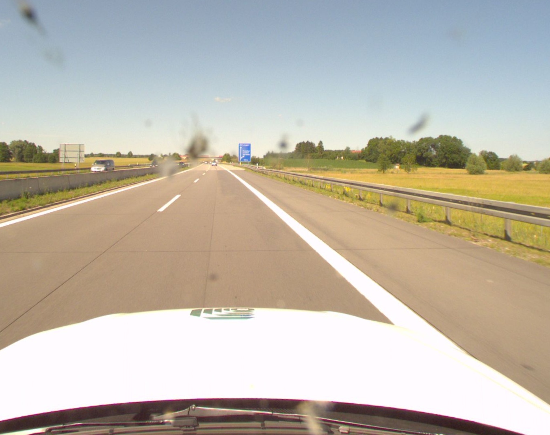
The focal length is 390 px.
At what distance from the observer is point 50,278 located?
5021 mm

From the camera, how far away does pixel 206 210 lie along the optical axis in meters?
12.2

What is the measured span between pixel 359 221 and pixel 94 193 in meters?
14.6

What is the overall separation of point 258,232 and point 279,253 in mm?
1888

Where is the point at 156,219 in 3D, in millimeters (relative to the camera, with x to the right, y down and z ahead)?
(-3210, 51, 10287)

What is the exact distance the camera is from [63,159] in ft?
180

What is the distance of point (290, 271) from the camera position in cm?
570

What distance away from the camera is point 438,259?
6532 millimetres

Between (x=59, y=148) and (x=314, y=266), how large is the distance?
5937 cm

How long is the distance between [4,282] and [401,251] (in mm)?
5962

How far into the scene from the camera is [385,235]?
843 centimetres

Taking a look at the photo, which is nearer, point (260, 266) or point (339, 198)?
point (260, 266)

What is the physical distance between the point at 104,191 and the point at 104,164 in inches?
1198

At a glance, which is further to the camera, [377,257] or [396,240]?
[396,240]

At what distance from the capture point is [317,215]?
1120cm

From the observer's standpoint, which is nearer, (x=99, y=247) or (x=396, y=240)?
(x=99, y=247)

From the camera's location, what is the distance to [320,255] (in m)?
6.74

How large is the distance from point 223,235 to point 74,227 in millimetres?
3742

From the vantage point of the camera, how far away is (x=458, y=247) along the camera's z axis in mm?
7333

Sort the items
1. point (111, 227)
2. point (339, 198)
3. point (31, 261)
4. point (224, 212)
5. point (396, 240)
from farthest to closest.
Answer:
1. point (339, 198)
2. point (224, 212)
3. point (111, 227)
4. point (396, 240)
5. point (31, 261)

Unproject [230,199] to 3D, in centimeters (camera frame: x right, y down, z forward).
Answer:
(-187, -73, 1580)

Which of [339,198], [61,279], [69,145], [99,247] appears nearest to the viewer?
[61,279]

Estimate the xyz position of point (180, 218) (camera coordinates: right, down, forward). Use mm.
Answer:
(-2580, 26, 10494)
